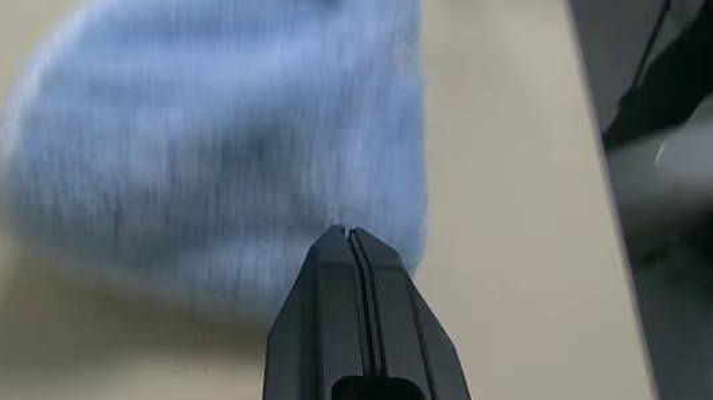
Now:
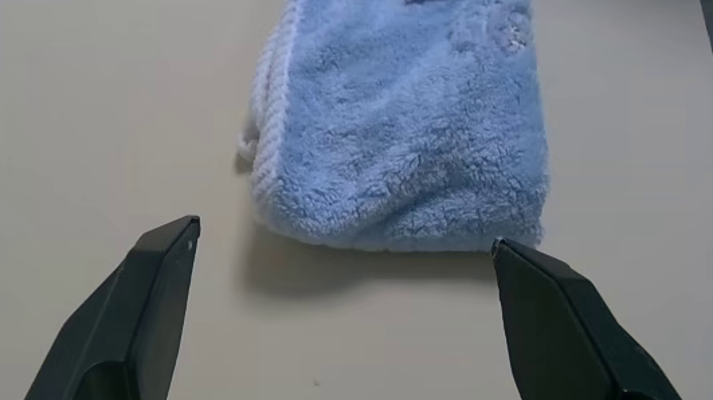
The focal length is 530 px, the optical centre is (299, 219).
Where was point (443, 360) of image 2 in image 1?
out of view
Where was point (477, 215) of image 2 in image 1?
hidden
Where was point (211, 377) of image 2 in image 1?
out of view
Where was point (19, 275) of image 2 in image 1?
out of view
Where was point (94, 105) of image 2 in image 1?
out of view
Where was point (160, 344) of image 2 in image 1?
on the gripper
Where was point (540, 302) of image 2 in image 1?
on the gripper
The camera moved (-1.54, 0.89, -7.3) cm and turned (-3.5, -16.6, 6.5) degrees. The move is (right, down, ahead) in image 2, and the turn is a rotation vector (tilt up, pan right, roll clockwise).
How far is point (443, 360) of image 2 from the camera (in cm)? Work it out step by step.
Same point in image 1: out of view, so can't triangulate
Estimated depth ≈ 20.7 cm
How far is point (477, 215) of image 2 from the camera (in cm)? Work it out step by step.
Same point in image 1: hidden, so can't triangulate
Estimated depth ≈ 21.6 cm
